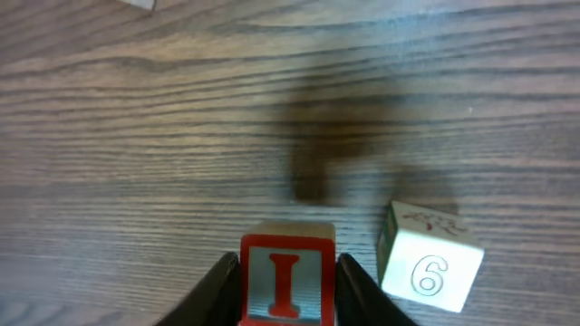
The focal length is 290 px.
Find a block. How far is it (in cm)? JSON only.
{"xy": [430, 252], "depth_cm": 10.6}
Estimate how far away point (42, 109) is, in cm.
17.1
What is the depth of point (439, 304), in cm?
11.0
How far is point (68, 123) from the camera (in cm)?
16.9
